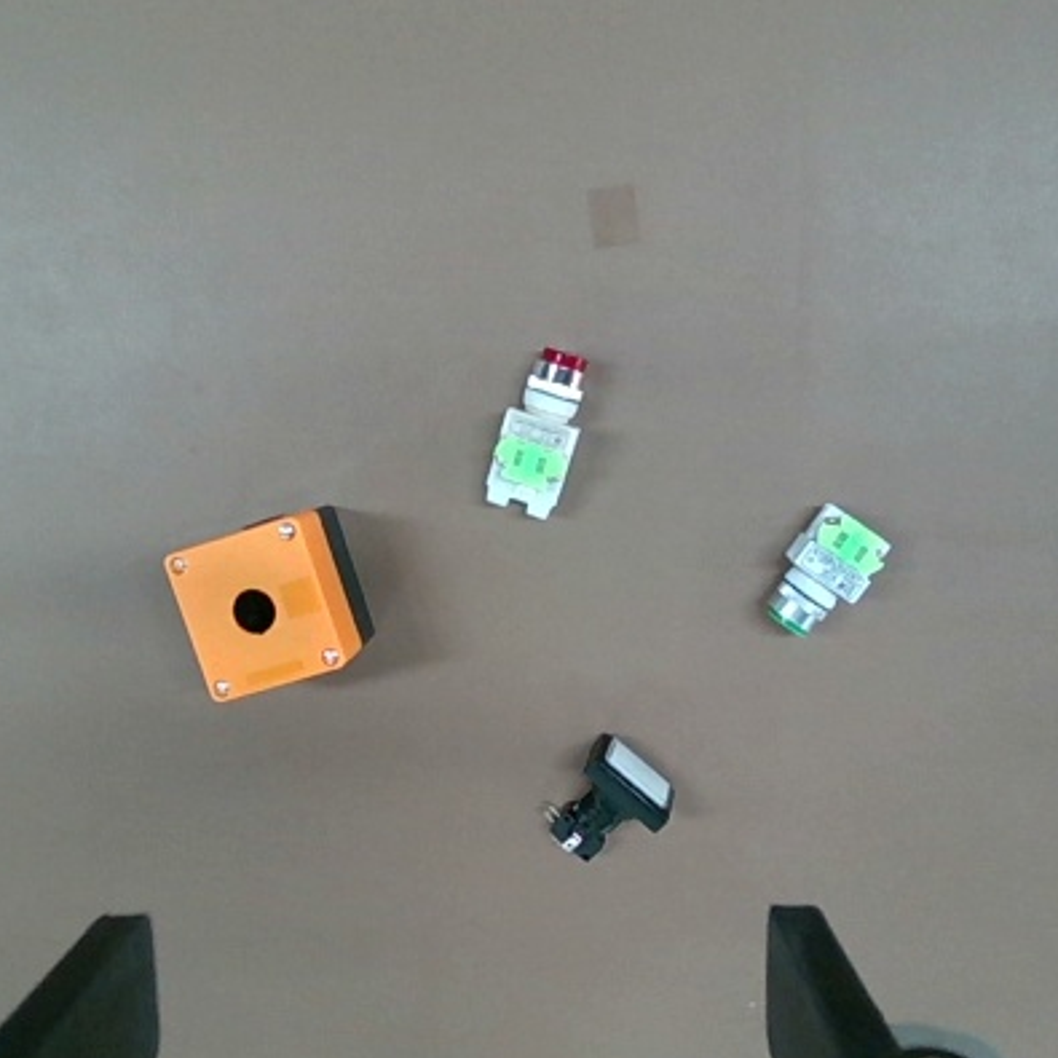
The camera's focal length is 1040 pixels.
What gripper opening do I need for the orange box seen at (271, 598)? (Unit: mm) 86 millimetres.
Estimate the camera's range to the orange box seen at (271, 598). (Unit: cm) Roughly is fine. 49 centimetres.
